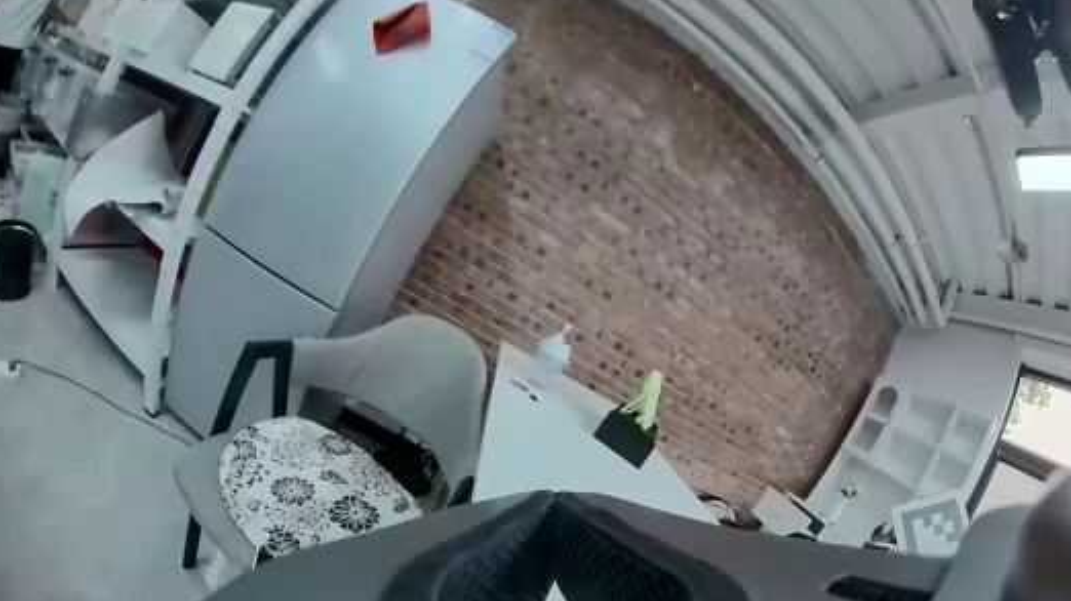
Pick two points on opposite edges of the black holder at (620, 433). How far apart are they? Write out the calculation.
Real size ≈ 13.6 cm
Edge pixels: (606, 419), (652, 450)
Size in pixels = √((652 − 606)² + (450 − 419)²) = 55 px
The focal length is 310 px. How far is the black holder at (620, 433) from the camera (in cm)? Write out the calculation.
Depth = focal length × real size / size in pixels = 310 × 13.6 / 55 = 76.7 cm
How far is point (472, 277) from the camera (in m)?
1.301
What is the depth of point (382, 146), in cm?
61.2
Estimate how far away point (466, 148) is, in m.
0.923
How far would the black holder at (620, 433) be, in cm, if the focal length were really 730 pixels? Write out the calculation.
Depth = focal length × real size / size in pixels = 730 × 13.6 / 55 = 180.5 cm
